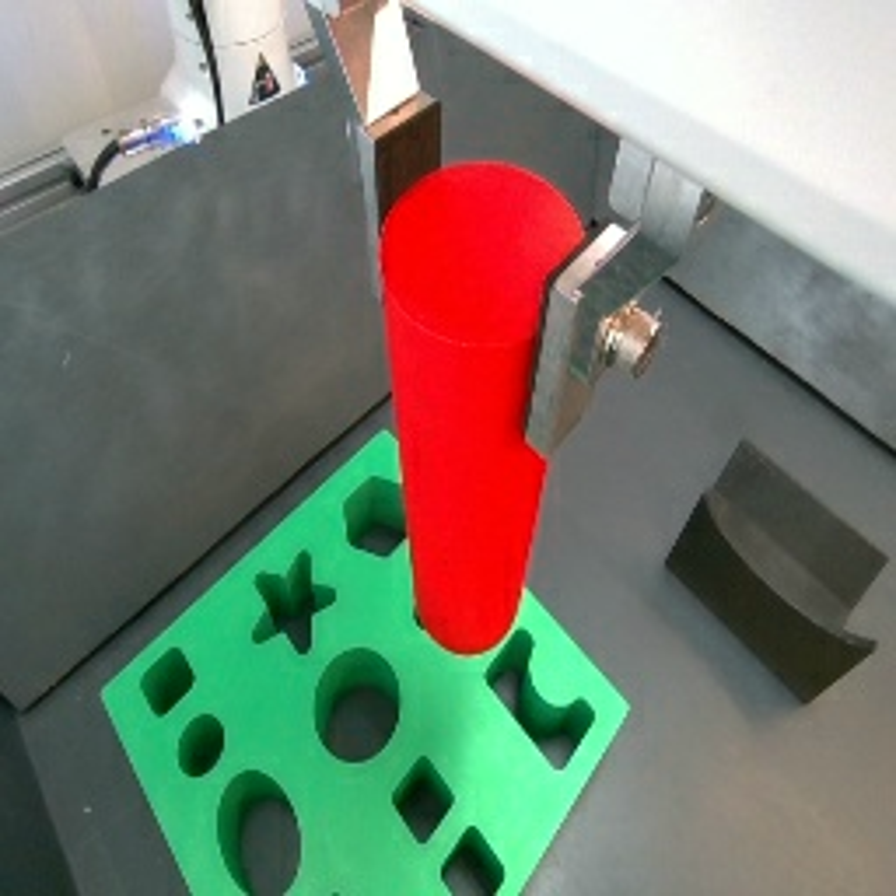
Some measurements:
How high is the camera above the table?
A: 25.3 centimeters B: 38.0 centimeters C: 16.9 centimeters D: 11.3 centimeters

B: 38.0 centimeters

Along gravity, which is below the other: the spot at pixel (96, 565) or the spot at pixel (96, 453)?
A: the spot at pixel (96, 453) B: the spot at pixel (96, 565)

B: the spot at pixel (96, 565)

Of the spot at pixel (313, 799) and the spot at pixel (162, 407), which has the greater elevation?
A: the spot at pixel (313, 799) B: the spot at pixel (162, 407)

B: the spot at pixel (162, 407)

